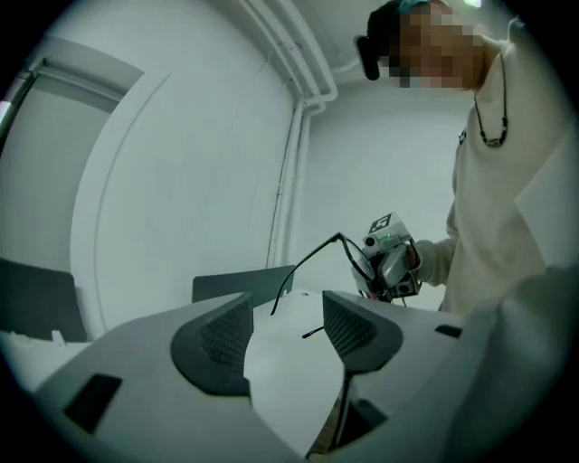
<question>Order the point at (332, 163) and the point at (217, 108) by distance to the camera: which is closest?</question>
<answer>the point at (217, 108)</answer>
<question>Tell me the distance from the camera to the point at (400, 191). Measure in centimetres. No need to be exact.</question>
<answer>93cm</answer>
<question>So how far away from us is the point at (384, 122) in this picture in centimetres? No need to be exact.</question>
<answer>105cm</answer>
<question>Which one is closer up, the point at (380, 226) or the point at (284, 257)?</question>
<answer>the point at (380, 226)</answer>
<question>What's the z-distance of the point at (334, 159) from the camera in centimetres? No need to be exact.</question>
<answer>122cm</answer>
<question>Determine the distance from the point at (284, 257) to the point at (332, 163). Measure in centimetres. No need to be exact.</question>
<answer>99cm</answer>
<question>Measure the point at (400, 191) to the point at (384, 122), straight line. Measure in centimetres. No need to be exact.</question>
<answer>82cm</answer>
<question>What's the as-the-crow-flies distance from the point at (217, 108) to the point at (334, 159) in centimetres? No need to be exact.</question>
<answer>107cm</answer>
